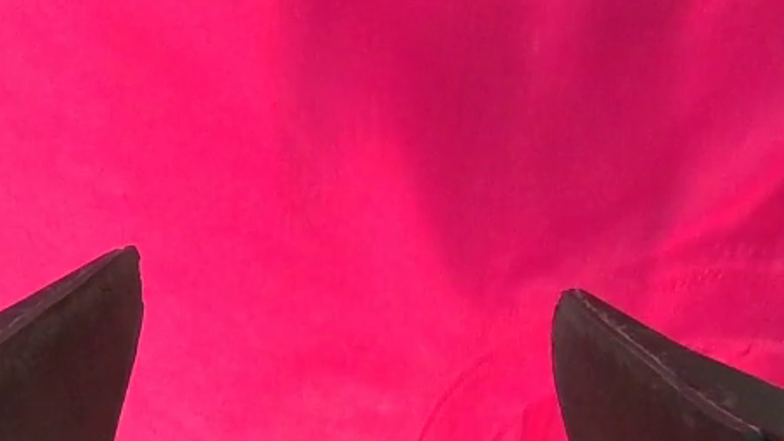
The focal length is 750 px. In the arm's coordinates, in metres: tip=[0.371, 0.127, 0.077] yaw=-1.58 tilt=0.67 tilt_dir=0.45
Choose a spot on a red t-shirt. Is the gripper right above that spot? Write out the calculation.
Red t-shirt: at (436, 57)
Spot straight below the gripper: (415, 215)
Error right in the image ≈ 0.005 m
Error up in the image ≈ 0.043 m
Image right, in the arm's axes = (cos(yaw), sin(yaw)) = (cos(-1.58), sin(-1.58)) = (-0.009, -1.000)
Image up, in the arm's axes = (-sin(yaw), cos(yaw)) = (1.000, -0.009)
Move = error right * image right + error up * image up = 0.005 * (-0.009, -1.000) + 0.043 * (1.000, -0.009) = (0.043, -0.005) m
Target = tip + move = (0.371, 0.127) + (0.043, -0.005) = (0.414, 0.122) m
Distance to move = sqrt(0.043^2 + (-0.005)^2) = 0.043 m
Lined up (within 0.02 m)? 0.043 >= 0.02, so no
